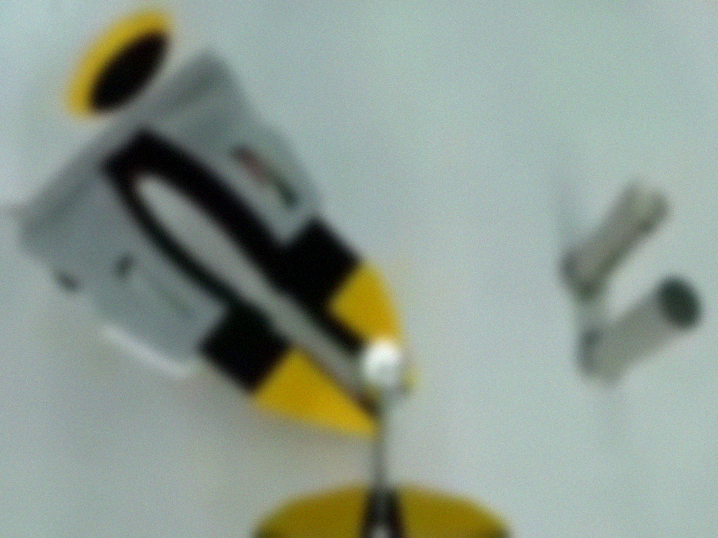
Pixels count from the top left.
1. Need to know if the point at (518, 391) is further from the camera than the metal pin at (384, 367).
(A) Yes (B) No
(A) Yes
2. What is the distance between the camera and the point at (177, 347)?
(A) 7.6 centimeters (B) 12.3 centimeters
(B) 12.3 centimeters
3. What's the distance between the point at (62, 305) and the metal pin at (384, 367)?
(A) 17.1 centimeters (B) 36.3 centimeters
(A) 17.1 centimeters
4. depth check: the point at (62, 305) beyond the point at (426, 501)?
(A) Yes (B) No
(A) Yes
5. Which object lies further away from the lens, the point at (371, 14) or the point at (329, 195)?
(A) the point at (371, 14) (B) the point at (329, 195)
(A) the point at (371, 14)
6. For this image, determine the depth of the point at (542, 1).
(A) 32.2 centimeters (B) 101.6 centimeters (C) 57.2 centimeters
(A) 32.2 centimeters
